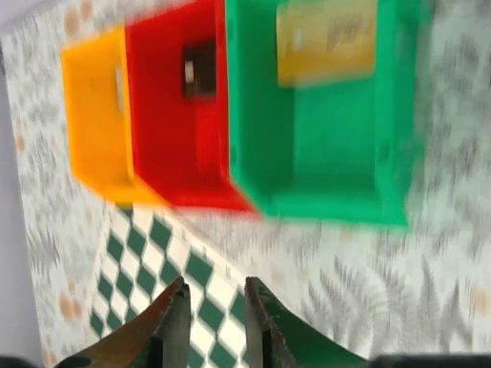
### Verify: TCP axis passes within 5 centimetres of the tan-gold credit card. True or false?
False.

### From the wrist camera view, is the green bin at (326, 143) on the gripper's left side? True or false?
False.

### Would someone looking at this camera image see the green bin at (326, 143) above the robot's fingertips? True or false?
True.

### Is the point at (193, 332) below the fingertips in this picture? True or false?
True.

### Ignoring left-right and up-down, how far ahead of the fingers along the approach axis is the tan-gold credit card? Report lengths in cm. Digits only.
22.3

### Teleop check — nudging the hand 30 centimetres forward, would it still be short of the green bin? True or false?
False.

